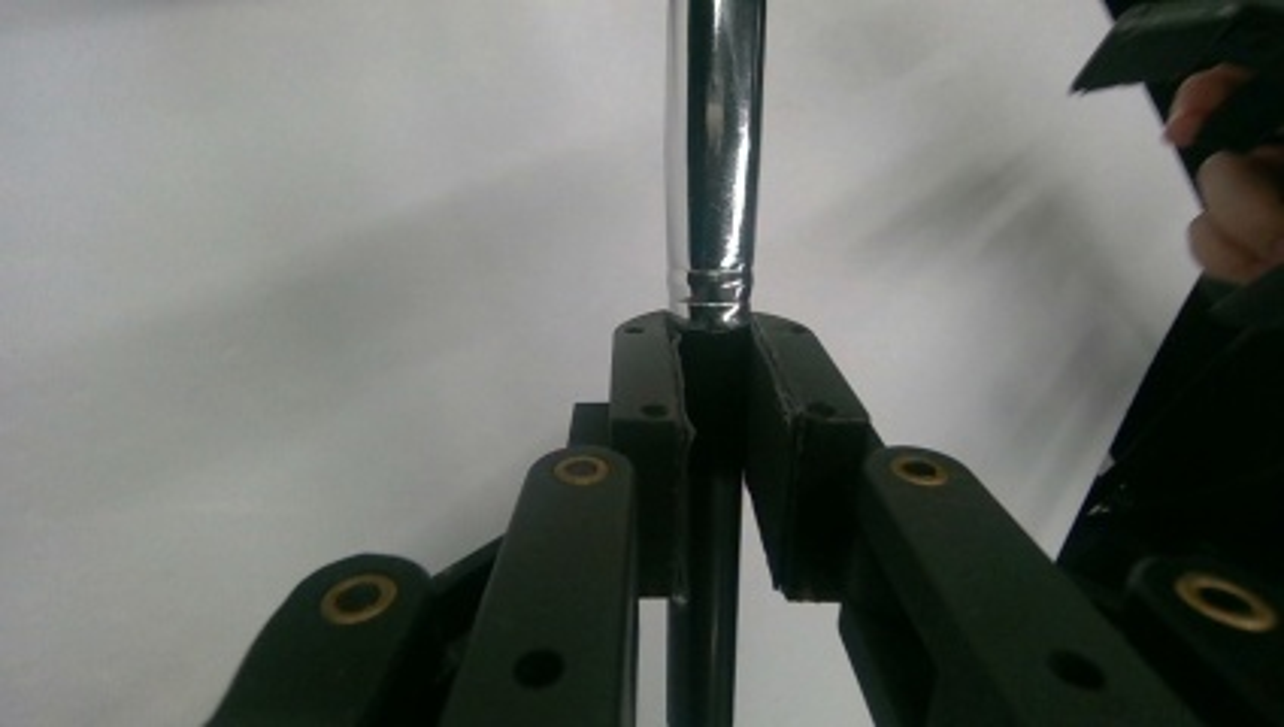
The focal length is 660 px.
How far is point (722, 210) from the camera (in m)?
0.083
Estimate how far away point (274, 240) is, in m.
0.131
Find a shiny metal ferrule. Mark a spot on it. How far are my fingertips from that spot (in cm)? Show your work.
Where the fingertips would meet: pixel (700, 375), depth ≈ 11.2 cm
Shiny metal ferrule: pixel (701, 213), depth ≈ 8.3 cm
Forward = object depth − fingertip depth = 8.3 − 11.2 = -2.9 cm
Right of the fingertips ≈ -0.2 cm
Down from the fingertips ≈ -2.1 cm
Straight-line distance = √(forward² + right² + down²) = √((-2.9)² + (-0.2)² + (-2.1)²) = 3.6 cm
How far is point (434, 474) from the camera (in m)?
0.139
